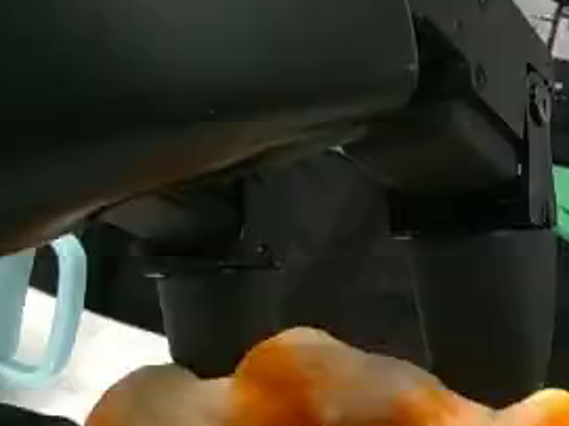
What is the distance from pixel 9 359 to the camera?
37.3cm

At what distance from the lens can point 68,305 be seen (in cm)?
35.9

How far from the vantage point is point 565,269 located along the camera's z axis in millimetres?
683

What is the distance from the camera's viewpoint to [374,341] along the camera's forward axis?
73.4 centimetres

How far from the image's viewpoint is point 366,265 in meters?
0.73

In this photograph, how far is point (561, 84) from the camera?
1.12m

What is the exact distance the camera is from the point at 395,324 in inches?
28.69
